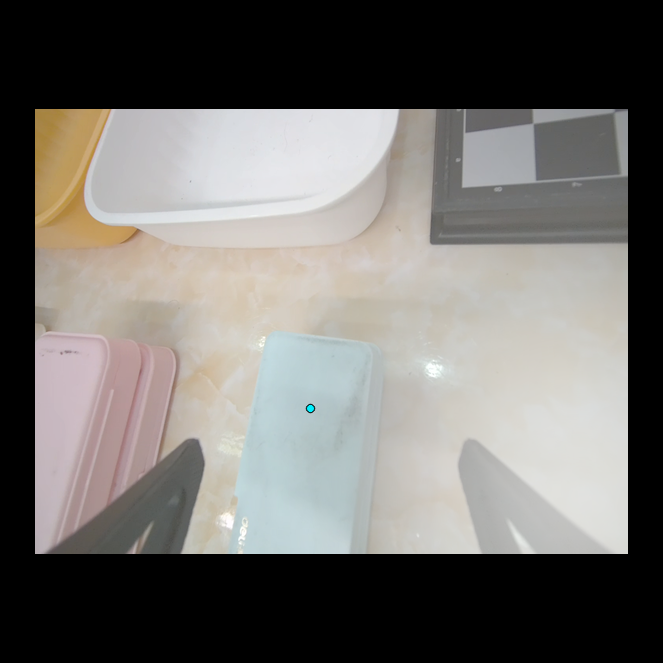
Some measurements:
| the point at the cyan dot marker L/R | left |
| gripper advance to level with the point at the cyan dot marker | 36 mm |
